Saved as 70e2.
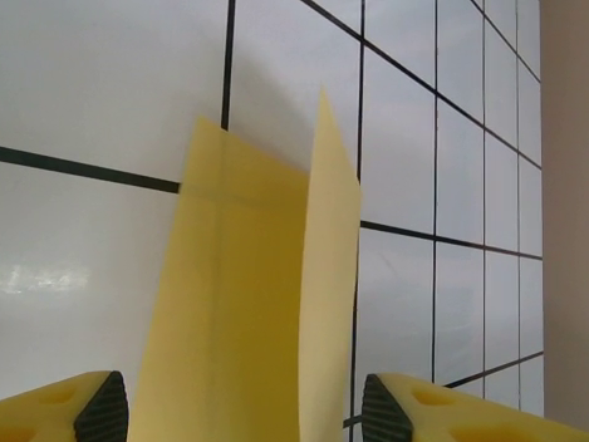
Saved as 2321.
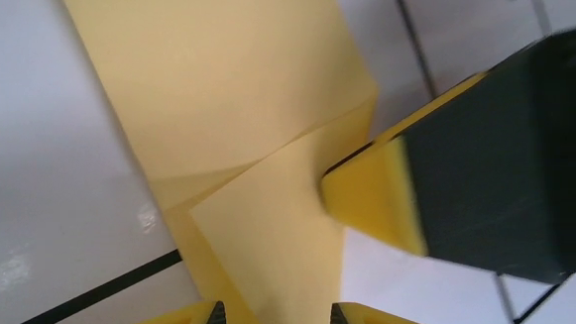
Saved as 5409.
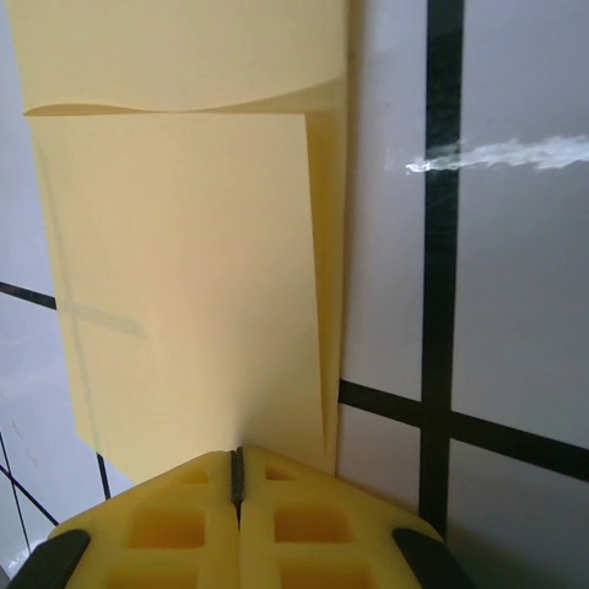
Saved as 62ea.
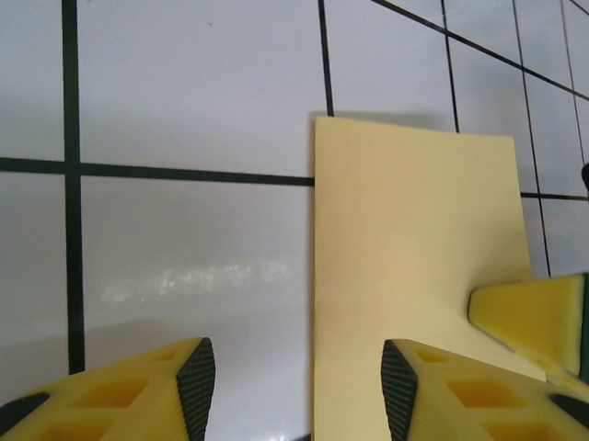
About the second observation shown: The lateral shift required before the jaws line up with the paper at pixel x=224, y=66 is 1.8 cm to the left.
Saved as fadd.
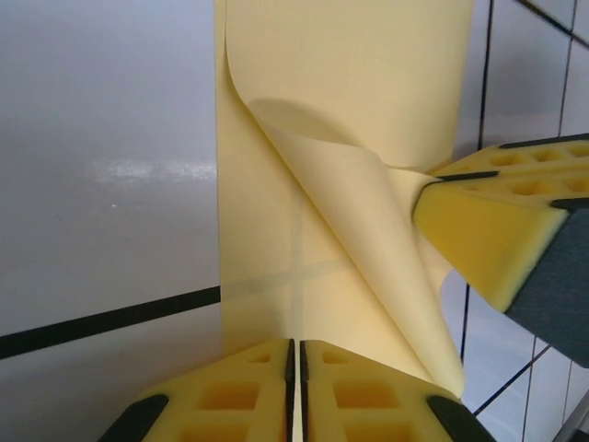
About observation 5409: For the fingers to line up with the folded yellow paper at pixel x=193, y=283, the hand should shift 0.9 cm to the left.
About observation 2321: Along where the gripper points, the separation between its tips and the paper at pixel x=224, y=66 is 6.4 cm.
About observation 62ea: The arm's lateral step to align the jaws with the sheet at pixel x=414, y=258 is 5.4 cm to the right.
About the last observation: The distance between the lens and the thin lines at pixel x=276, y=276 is 9.4 cm.
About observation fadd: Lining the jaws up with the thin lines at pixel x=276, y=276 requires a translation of 0.6 cm to the left and 1.8 cm up.
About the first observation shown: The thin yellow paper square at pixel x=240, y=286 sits 19.4 cm from the camera.
